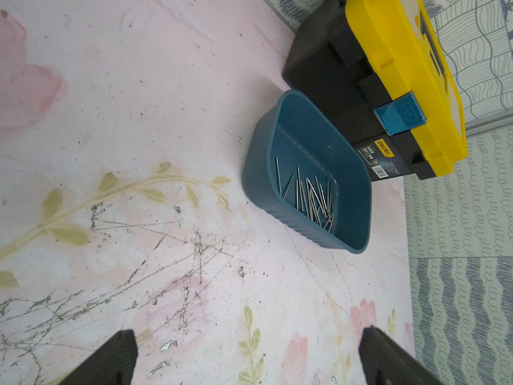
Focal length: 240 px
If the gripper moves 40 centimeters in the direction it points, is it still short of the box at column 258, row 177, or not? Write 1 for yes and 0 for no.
0
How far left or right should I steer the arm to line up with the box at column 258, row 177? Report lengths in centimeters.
right 1.3
